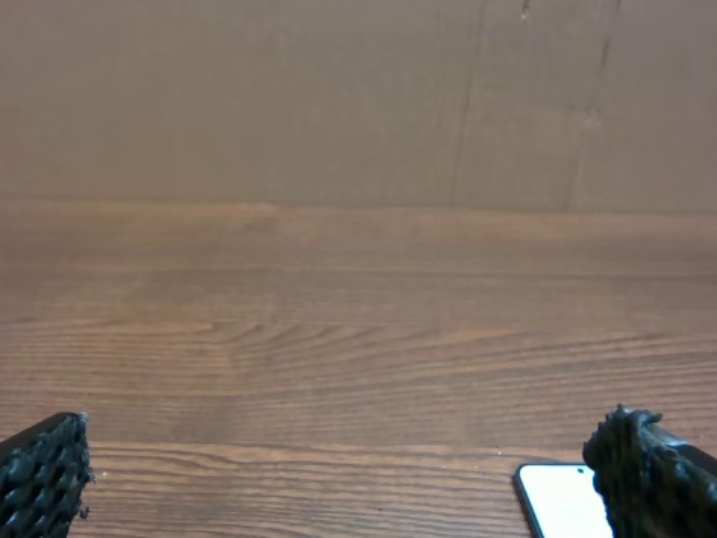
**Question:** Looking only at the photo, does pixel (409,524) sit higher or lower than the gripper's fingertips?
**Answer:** lower

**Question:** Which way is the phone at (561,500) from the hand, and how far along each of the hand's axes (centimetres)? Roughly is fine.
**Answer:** right by 13 / down by 16 / forward by 11

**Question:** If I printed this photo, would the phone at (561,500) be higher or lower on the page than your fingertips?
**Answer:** lower

